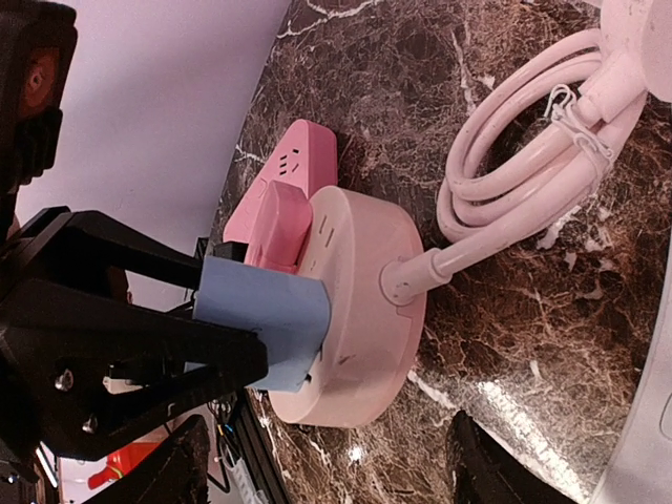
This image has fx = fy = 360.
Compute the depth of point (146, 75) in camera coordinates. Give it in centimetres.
39.2 centimetres

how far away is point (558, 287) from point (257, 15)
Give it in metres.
0.457 metres

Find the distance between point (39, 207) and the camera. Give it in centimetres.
42.9 centimetres

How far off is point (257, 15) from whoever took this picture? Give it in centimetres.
39.2 centimetres

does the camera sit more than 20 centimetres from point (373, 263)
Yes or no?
No

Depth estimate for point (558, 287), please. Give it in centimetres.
12.6 centimetres

